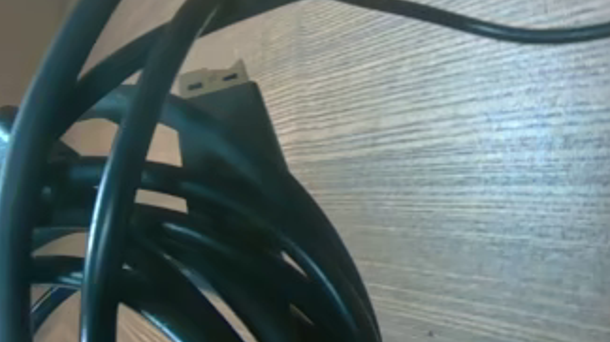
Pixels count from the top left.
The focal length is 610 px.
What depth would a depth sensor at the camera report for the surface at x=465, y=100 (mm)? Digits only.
215
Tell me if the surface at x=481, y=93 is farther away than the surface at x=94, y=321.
Yes
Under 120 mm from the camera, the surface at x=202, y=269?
Yes
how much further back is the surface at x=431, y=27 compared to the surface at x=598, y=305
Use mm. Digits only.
65
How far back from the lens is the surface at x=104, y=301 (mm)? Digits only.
79
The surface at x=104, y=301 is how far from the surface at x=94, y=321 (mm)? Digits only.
3
